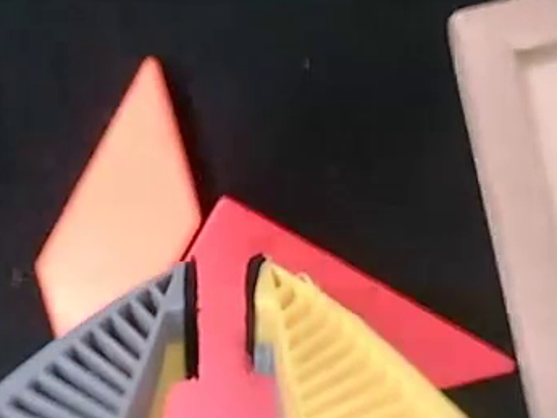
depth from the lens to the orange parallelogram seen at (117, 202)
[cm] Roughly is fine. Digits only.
15

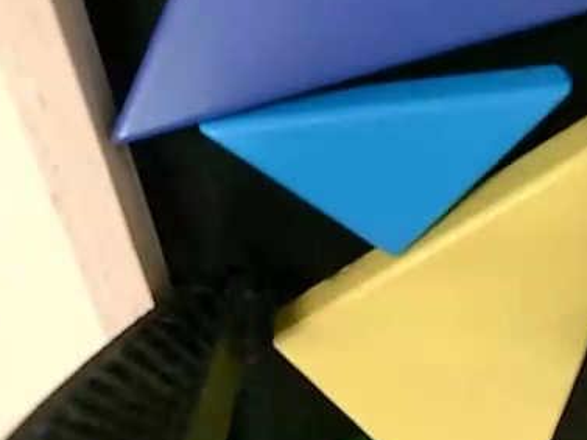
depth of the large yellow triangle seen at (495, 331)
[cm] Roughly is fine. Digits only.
12

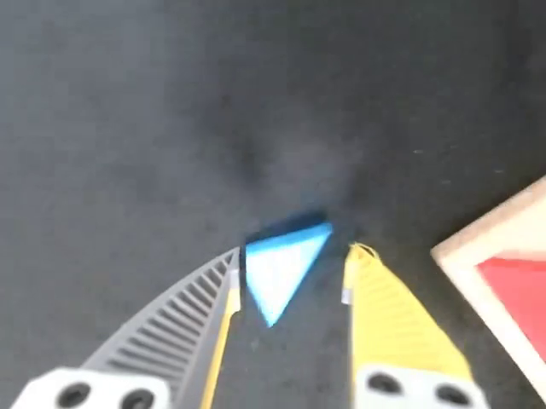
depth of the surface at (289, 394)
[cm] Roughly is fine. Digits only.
18

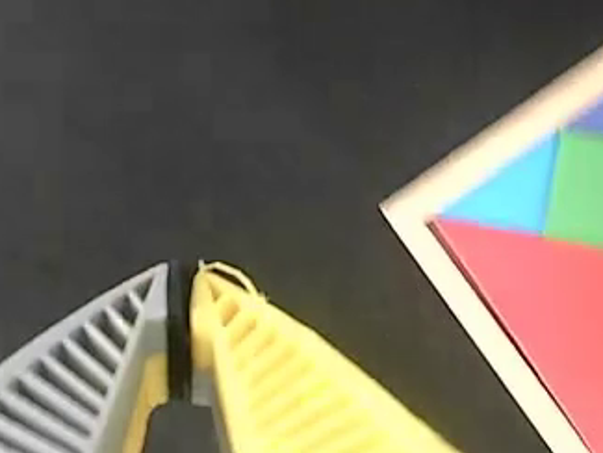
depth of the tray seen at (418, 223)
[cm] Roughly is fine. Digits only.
29

